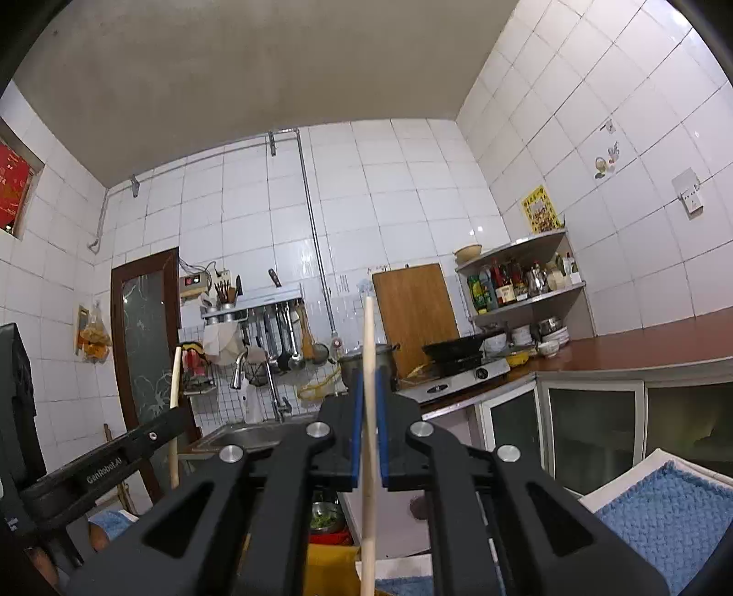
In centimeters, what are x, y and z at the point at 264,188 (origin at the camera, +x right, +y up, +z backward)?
(-67.5, 74.4, -166.6)

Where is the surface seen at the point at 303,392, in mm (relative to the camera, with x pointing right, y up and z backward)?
(-327, -470, -1382)

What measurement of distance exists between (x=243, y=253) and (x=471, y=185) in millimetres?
1648

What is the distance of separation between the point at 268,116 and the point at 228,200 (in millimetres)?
674

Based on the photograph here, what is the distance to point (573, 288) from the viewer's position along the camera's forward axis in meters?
1.194

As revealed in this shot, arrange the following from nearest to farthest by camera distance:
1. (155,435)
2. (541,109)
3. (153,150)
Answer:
(155,435)
(541,109)
(153,150)

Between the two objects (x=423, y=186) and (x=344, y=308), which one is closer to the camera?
(x=344, y=308)

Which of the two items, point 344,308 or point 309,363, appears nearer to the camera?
point 309,363

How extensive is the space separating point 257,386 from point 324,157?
1526 mm

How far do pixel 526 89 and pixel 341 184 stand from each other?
1397 millimetres

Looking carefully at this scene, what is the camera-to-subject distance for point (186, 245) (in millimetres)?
1522

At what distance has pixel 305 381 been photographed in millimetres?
1418

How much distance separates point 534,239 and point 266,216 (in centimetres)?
157.5

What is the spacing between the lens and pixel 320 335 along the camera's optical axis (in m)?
1.511

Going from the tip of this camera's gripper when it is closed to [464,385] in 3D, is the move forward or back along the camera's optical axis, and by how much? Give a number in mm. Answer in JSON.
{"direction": "forward", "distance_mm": 911}

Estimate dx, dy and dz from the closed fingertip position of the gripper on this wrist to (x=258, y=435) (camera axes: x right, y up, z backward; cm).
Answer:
(-46.3, -53.2, -91.2)

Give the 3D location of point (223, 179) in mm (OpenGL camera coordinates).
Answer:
(-1002, 851, -1650)

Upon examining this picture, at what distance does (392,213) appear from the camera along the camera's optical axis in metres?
1.736

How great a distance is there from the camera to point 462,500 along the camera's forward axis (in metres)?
0.048

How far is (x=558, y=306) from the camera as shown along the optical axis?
1434 millimetres

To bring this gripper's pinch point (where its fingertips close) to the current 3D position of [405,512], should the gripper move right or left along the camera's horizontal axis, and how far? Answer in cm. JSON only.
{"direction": "right", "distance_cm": 15.1}

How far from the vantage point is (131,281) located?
1437mm

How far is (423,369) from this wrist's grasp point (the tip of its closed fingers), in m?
1.382

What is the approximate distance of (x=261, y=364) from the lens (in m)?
1.393

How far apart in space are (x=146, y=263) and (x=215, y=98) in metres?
1.185

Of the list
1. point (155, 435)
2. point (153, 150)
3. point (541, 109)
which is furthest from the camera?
point (153, 150)
